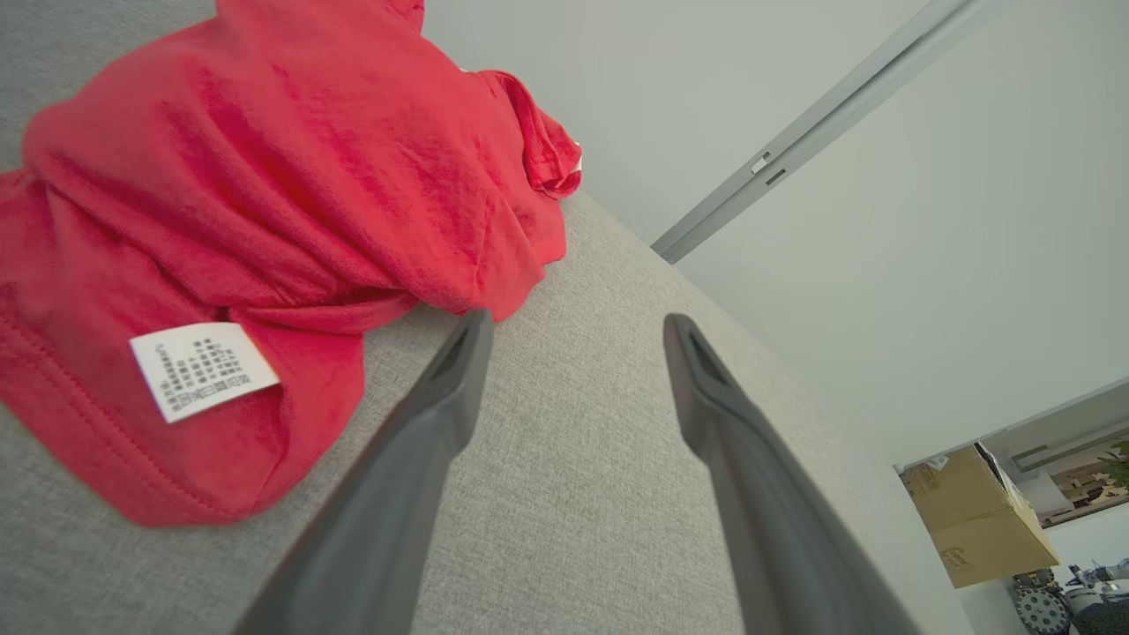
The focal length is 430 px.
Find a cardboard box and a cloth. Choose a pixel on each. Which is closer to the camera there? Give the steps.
Cardboard box: at (978, 515), depth ≈ 97.2 cm
Cloth: at (264, 194), depth ≈ 13.0 cm
Comparison: 13.0 < 97.2
Closer: cloth
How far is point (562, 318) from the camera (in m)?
0.27
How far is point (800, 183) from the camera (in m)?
0.70
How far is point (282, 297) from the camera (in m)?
0.14
